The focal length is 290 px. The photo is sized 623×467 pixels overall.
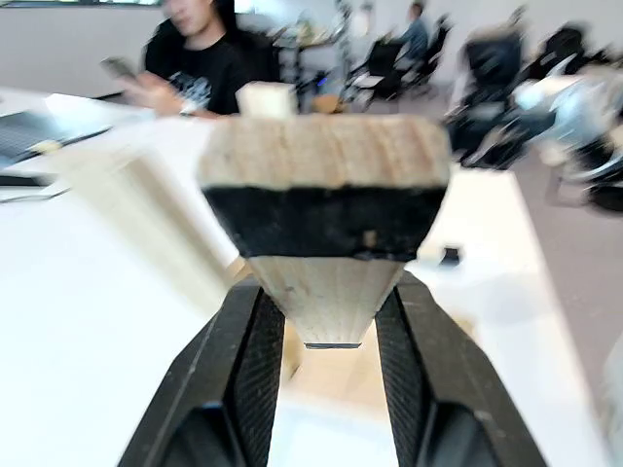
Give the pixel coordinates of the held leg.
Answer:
(327, 156)

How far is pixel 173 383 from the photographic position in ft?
0.18

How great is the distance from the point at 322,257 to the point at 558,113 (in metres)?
0.33

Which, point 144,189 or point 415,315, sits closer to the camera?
point 415,315

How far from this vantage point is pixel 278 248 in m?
0.05

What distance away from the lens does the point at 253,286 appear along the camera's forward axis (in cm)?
7.6

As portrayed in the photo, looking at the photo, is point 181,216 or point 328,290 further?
point 181,216

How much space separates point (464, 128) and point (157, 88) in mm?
904

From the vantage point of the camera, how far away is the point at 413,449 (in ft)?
0.21

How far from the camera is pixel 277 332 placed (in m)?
0.08

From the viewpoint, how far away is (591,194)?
29.3 cm

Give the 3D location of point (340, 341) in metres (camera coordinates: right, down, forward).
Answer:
(0.007, 0.031, 0.102)

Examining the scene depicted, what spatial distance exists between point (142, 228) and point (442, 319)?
0.487ft

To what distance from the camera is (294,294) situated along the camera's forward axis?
6.4 cm

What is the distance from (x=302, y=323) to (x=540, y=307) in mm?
379

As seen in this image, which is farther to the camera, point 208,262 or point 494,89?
point 494,89

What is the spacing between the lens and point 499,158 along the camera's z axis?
0.936ft

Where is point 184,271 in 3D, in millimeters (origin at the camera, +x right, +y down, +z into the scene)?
(-79, 12, 173)
